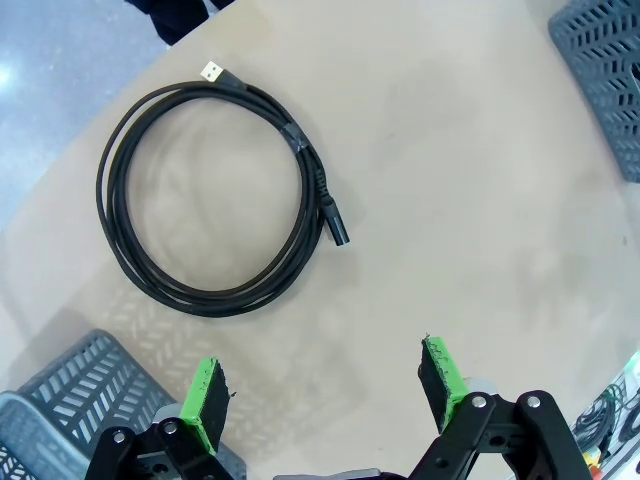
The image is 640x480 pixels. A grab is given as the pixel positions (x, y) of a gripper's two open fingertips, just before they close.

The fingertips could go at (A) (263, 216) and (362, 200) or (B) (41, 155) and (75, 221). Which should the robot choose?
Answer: A

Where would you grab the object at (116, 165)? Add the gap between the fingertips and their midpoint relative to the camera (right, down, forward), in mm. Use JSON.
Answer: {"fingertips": [[285, 173], [327, 153]], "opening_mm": 34, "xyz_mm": [-5, -61, 258]}

